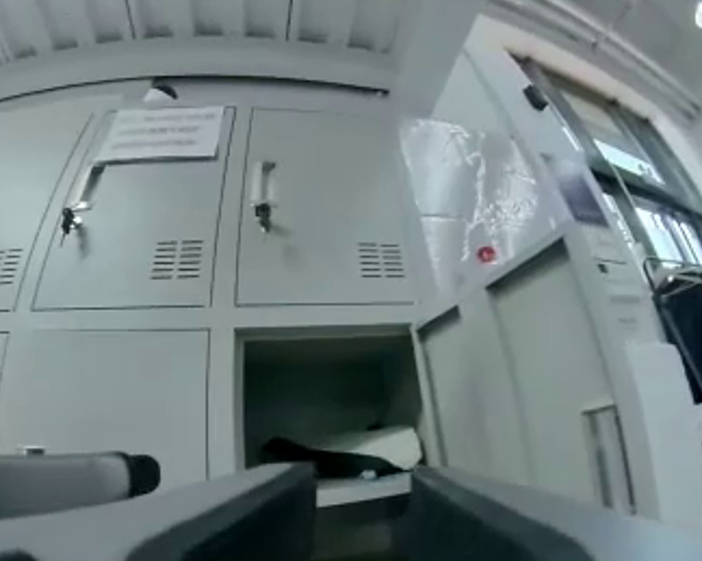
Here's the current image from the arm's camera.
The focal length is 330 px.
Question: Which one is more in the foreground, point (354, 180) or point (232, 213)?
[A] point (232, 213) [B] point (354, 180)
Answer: A

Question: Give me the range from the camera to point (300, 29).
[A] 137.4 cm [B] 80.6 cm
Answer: A

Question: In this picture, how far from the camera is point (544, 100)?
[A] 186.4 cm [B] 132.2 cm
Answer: A

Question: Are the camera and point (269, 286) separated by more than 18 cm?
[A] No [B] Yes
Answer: B

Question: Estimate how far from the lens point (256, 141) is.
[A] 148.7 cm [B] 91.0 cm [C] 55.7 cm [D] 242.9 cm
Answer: C

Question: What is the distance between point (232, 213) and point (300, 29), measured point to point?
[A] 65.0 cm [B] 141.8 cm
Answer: B

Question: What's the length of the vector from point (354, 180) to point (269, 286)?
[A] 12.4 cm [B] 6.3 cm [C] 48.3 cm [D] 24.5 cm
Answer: D

